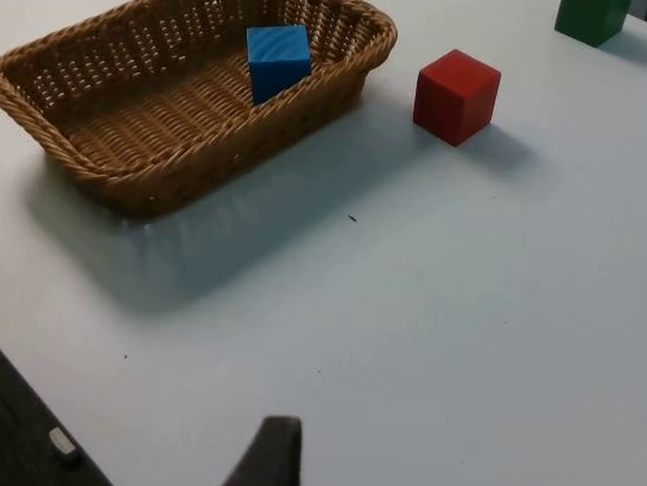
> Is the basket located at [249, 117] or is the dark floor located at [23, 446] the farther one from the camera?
My answer is the dark floor.
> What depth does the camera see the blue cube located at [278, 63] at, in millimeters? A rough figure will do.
I'd say 583 mm.
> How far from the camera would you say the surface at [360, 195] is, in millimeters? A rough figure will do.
Somewhere near 571 mm.
